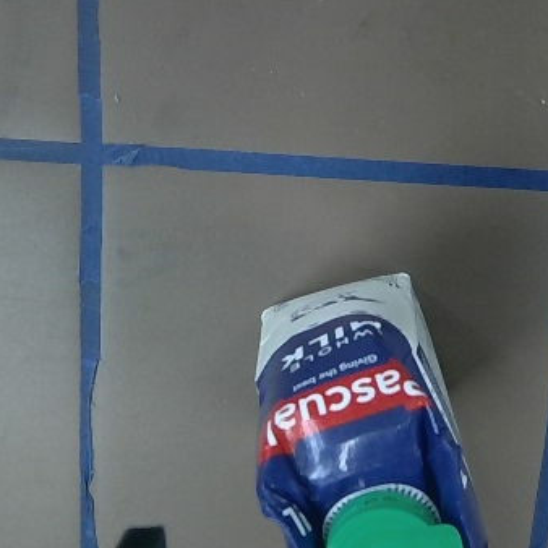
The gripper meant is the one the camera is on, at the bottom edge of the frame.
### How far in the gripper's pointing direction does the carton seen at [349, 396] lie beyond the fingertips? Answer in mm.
Still 52 millimeters.

